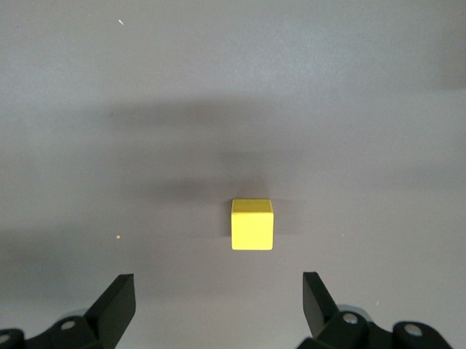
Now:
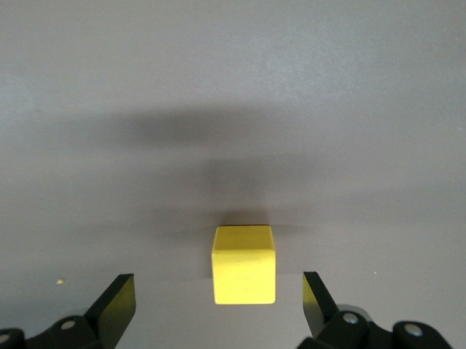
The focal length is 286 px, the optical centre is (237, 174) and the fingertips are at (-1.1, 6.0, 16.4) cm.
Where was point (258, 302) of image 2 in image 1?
[261, 248]
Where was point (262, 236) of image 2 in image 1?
[264, 204]
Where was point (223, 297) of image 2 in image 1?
[237, 244]
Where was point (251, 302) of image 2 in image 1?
[256, 248]
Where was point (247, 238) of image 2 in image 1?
[254, 205]
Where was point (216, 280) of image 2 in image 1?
[232, 232]
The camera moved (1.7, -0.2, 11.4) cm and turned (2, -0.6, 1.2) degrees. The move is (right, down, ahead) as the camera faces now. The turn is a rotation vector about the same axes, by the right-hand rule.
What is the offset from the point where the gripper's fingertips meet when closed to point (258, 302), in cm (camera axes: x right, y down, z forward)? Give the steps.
In image 1: (261, 248)
Lens distortion: small
Without the rotation = (261, 248) rotated by (-2, 0.6, -1.2) degrees = (266, 258)
Disparity in y = 258 - 302 = -44 px
Pixels from centre = 258 - 174 = 84 px
Depth = (focal length * move down - pixels from centre * move ahead) / disparity = (286 * (-0.2) - 84 * 11.4) / (-44) = (-57.2 - 957.6) / (-44) = -1014.8 / (-44) = 23.1 cm
Right of the camera = (x - centre x) * depth / focal length = (258 - 237) * 23.1 / 286 = 1.7 cm
Down from the camera = (y - centre y) * depth / focal length = (302 - 174) * 23.1 / 286 = 10.3 cm
Offset = (right, down, depth) - fingertips = (1.7, 10.3, 23.1) - (-1.1, 6.0, 16.4) = (2.8, 4.3, 6.7) cm
Is that point where the fingertips would close? no
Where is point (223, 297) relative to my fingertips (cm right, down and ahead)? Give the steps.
In image 1: (237, 244)
Lens distortion: small
Without the rotation = (237, 244) rotated by (-2, 0.6, -1.2) degrees = (242, 255)
Disparity in y = 255 - 297 = -42 px
Pixels from centre = 255 - 174 = 81 px
Depth = (focal length * move down - pixels from centre * move ahead) / disparity = (286 * (-0.2) - 81 * 11.4) / (-42) = (-57.2 - 923.4) / (-42) = -980.6 / (-42) = 23.3 cm
Right of the camera = (x - centre x) * depth / focal length = (223 - 237) * 23.3 / 286 = -1.1 cm
Down from the camera = (y - centre y) * depth / focal length = (297 - 174) * 23.3 / 286 = 10.0 cm
Offset = (right, down, depth) - fingertips = (-1.1, 10.0, 23.3) - (-1.1, 6.0, 16.4) = (0.0, 4.0, 6.9) cm
Is that point where the fingertips would close? no
